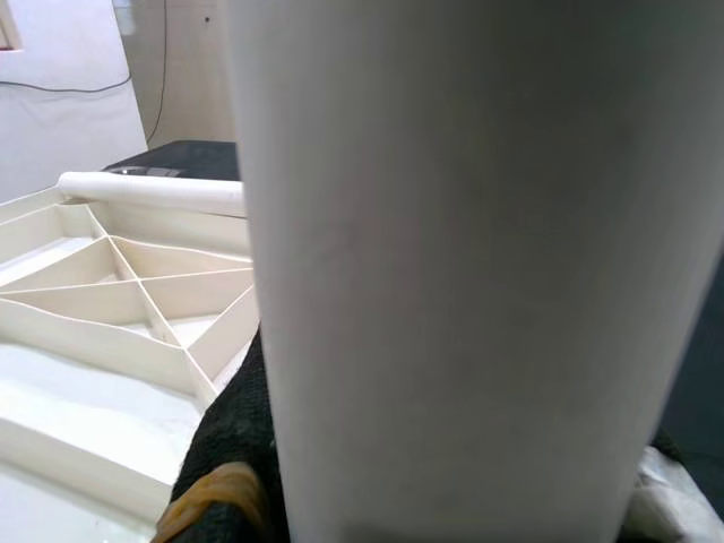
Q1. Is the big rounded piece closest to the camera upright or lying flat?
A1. Upright

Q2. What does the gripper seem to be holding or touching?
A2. It seems to be holding a thick, smooth, white tube-shaped piece that looks like a leg.

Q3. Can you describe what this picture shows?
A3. A thick white tube-like piece stands close to the camera, with a white ribbed plastic panel, a white tube and a wall with thin cables behind it on the left.

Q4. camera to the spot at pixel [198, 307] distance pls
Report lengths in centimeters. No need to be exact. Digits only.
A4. 26

